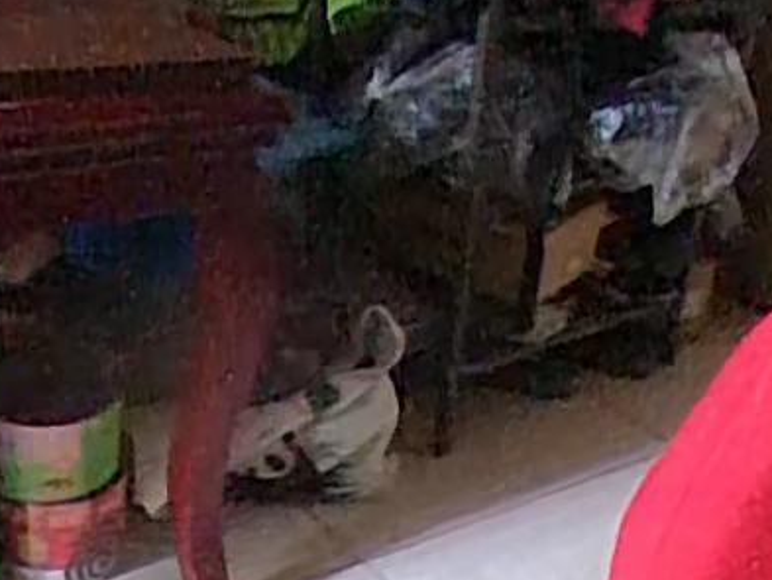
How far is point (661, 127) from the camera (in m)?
1.495
